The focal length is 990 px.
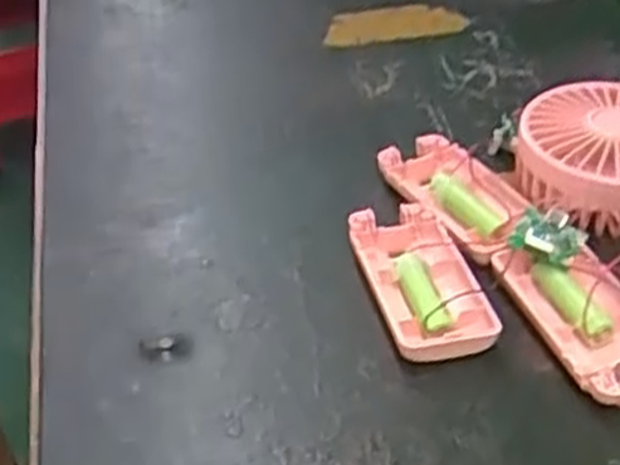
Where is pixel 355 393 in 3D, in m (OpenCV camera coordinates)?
(0.019, 0.067, 0.412)

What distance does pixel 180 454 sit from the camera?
385mm

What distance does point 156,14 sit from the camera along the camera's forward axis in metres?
0.74

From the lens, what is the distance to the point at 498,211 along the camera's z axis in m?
0.49

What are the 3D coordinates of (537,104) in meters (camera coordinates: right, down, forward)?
(0.117, -0.066, 0.518)

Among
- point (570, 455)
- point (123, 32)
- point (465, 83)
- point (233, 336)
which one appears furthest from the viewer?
point (123, 32)

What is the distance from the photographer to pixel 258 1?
0.86 meters

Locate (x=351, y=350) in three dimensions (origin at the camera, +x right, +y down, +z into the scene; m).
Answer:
(0.018, 0.051, 0.426)

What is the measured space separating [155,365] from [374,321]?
0.10m

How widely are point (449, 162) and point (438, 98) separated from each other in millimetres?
82

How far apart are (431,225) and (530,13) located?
10.32 inches

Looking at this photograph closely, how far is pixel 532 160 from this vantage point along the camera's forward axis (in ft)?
1.64

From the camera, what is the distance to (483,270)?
0.47m

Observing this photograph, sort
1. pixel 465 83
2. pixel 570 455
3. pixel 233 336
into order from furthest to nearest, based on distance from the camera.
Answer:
pixel 465 83 → pixel 233 336 → pixel 570 455

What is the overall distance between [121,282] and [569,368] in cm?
20.6

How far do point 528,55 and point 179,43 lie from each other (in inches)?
9.22

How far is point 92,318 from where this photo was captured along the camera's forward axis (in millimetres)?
441

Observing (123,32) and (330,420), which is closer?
(330,420)

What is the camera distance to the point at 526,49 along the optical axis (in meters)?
0.64

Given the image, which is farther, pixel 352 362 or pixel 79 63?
pixel 79 63

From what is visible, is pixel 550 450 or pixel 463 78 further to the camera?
pixel 463 78

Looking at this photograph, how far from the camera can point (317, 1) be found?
0.88m

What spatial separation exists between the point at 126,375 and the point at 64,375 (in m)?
0.03
